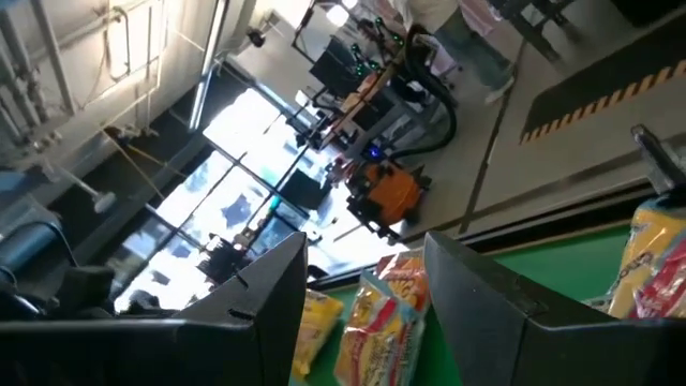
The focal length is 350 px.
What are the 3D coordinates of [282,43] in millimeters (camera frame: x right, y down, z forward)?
(-722, -1844, 4322)

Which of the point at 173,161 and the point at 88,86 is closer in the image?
the point at 88,86

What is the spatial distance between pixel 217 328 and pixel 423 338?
387 millimetres

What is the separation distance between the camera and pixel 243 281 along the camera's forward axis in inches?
2.87

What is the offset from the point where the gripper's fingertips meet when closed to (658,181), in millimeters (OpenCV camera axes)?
(214, -26, 136)

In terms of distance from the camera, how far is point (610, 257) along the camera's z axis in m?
0.260

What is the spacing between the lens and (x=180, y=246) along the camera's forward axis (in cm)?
385.6

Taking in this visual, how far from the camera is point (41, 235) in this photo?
10.695 feet

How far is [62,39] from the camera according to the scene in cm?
283.1

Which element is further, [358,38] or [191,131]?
[191,131]

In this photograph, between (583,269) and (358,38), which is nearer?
(583,269)

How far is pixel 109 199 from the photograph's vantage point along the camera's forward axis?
379.5 centimetres

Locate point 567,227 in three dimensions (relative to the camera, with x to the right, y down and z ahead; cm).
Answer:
(20.0, 3.1, 30.7)

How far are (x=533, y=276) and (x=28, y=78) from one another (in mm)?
3562

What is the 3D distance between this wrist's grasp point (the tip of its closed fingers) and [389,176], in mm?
3064

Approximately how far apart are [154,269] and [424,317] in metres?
4.005

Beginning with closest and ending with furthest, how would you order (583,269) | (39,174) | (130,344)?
(130,344)
(583,269)
(39,174)

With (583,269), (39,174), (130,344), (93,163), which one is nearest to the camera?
(130,344)

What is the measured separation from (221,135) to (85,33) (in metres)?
1.637

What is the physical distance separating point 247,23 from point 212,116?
1.238 m

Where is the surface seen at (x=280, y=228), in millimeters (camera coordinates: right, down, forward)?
(-694, 416, 4030)

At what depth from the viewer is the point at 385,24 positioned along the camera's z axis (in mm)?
3323

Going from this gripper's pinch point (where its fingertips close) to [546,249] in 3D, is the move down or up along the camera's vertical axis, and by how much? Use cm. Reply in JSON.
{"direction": "down", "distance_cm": 3.3}

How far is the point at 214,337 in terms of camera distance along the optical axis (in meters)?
0.043

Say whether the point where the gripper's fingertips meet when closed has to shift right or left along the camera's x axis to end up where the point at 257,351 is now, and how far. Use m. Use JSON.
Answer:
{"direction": "left", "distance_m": 0.024}

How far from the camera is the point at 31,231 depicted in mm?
3219

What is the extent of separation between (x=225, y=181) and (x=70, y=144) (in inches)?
61.41
